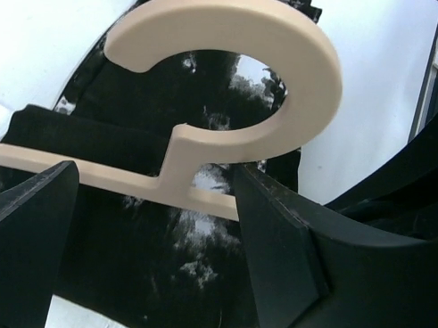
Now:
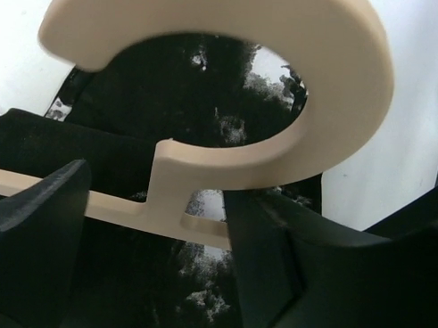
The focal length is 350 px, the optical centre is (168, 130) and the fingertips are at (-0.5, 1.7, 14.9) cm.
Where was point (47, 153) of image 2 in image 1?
[64, 140]
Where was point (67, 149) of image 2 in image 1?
[79, 137]
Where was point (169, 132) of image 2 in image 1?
[164, 126]
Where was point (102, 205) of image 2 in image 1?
[121, 180]
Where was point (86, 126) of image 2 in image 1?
[93, 119]
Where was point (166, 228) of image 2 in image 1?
[173, 199]
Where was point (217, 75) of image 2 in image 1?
[205, 77]
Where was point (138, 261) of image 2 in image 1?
[138, 237]
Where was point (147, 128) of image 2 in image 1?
[144, 124]
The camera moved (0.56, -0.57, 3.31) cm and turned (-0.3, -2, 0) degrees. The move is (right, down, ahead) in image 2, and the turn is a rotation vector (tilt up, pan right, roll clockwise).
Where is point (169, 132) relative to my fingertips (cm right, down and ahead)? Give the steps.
Same point in image 1: (164, 126)
Lens distortion: small
Without the rotation = (164, 126) rotated by (0.3, 2, 0) degrees = (176, 124)
Disparity in y = 124 - 132 = -8 px, too small to triangulate
Depth by eye ≈ 27.7 cm
Right of the camera = (x - centre x) * depth / focal length = (169 - 168) * 27.7 / 350 = 0.1 cm
Down from the camera = (y - centre y) * depth / focal length = (132 - 130) * 27.7 / 350 = 0.2 cm
From the fingertips = (right, down, depth) - fingertips = (0.1, 0.2, 27.7) - (-0.5, 1.7, 14.9) = (0.6, -1.5, 12.8) cm
Would the fingertips close on that exact spot? no
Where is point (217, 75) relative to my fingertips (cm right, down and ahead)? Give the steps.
Same point in image 1: (205, 77)
Lens distortion: small
Without the rotation = (205, 77) rotated by (0.3, 2, 0) degrees = (217, 75)
Disparity in x = 217 - 217 = 0 px, too small to triangulate
Depth by eye ≈ 30.7 cm
Right of the camera = (x - centre x) * depth / focal length = (217 - 168) * 30.7 / 350 = 4.3 cm
Down from the camera = (y - centre y) * depth / focal length = (75 - 130) * 30.7 / 350 = -4.8 cm
From the fingertips = (right, down, depth) - fingertips = (4.3, -4.8, 30.7) - (-0.5, 1.7, 14.9) = (4.8, -6.5, 15.8) cm
Would the fingertips close on that exact spot? no
